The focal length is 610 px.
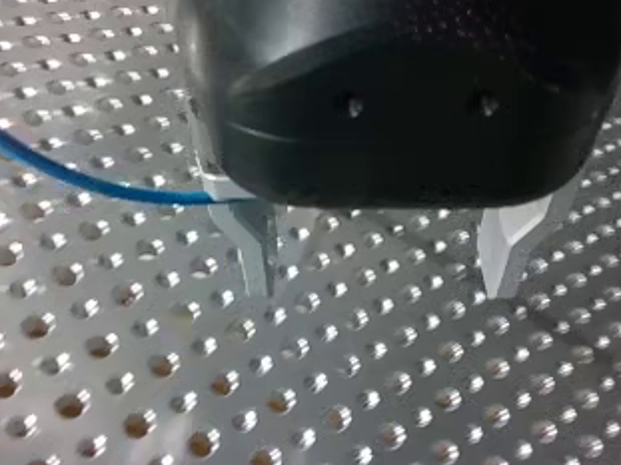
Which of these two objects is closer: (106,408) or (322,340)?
(106,408)

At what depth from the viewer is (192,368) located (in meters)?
0.198

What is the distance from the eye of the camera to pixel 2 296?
194mm

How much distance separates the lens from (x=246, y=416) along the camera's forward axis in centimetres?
19.3

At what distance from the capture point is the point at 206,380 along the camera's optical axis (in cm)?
19.7

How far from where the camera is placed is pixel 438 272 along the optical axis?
0.830 feet

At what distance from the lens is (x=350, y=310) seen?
22.9 centimetres

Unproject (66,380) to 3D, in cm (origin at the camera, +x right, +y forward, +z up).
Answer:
(-7.3, 18.4, -4.4)

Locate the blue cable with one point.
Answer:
(54, 166)

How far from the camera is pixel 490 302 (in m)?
0.252

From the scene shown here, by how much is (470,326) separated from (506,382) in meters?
0.025

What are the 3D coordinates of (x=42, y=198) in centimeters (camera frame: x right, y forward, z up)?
(-9.4, 21.9, 1.2)

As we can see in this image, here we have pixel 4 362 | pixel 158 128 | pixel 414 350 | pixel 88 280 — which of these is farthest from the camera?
pixel 158 128

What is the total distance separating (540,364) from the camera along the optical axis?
240 millimetres

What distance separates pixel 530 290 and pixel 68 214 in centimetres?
18.9

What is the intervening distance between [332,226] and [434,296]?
5.0 centimetres

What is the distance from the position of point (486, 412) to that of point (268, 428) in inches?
3.24

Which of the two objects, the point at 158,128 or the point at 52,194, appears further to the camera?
the point at 158,128
